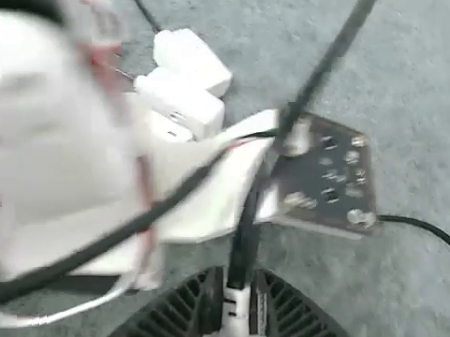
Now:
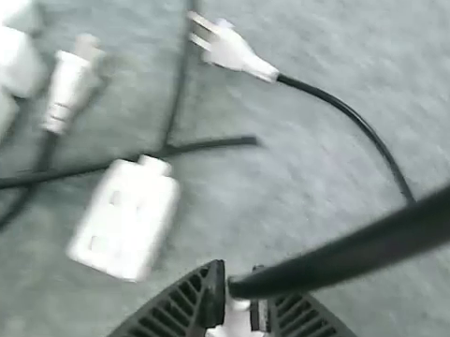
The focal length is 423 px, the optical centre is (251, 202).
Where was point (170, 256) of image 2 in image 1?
hidden
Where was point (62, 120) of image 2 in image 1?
[212, 158]
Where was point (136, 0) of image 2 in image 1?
[286, 73]
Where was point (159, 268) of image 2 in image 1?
hidden
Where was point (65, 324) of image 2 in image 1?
hidden
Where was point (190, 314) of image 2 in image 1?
on the gripper
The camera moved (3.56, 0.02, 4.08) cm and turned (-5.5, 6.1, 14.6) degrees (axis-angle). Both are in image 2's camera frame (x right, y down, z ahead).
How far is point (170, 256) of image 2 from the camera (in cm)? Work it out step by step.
Match in image 1: hidden, so can't triangulate
Depth: about 20.7 cm
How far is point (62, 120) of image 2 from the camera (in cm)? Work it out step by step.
Match in image 1: (212, 158)
Lens distortion: small
With the camera's turn undone = (212, 158) rotated by (5.5, -6.1, -14.6) degrees = (150, 133)
Shift in x = 150 - 62 = 88 px
Pixels from centre = 150 - 251 = -101 px
Depth = (focal length * move right - pixels from centre * move ahead) / shift = (423 * 3.56 - (-101) * 4.08) / 88 = (1505.88 - (-412.08)) / 88 = 1917.96 / 88 = 21.8 cm
